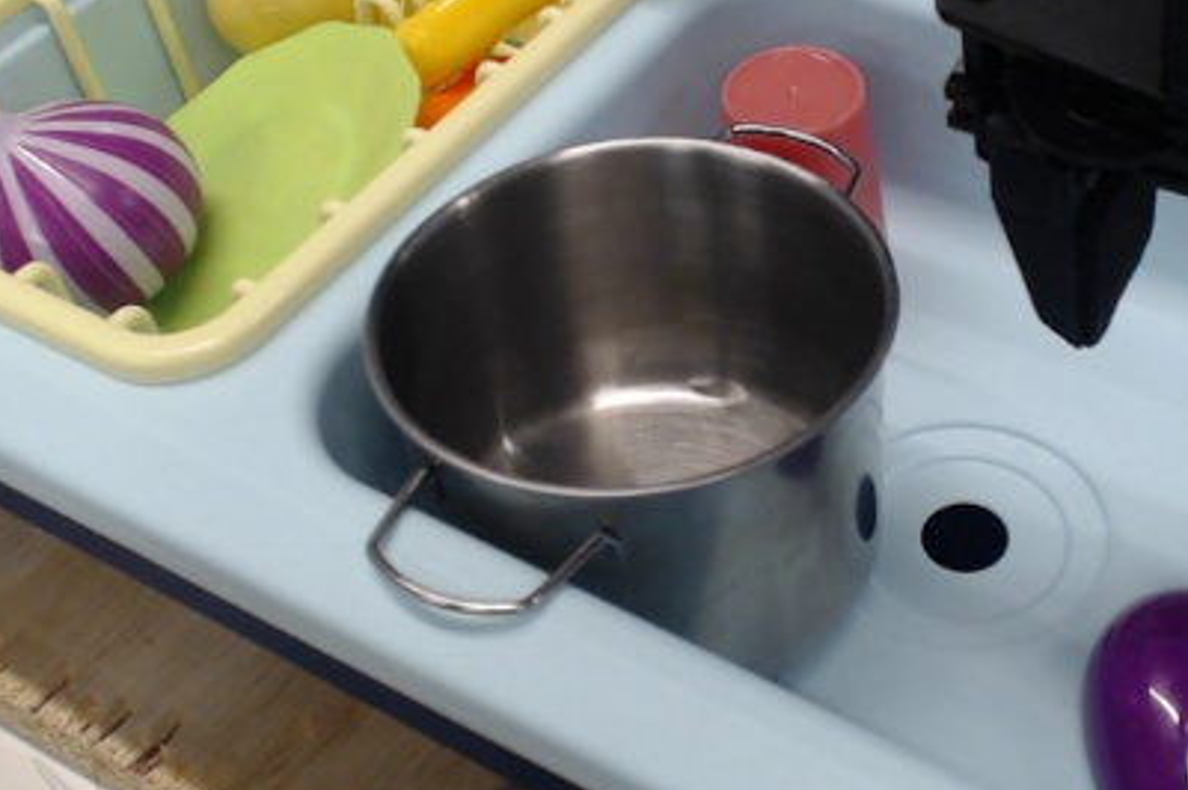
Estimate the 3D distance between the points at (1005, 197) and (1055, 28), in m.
0.03
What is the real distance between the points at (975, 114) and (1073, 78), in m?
0.02
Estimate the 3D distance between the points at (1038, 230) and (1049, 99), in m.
0.02
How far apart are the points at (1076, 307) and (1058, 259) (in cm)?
1.3
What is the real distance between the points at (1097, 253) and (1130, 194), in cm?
1.4
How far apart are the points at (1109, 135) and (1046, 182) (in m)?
0.01
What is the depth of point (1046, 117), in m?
0.26
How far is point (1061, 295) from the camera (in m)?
0.29
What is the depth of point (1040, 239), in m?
0.28
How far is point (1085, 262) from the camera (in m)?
0.28
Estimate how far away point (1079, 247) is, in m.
0.28
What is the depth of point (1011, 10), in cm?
25.6
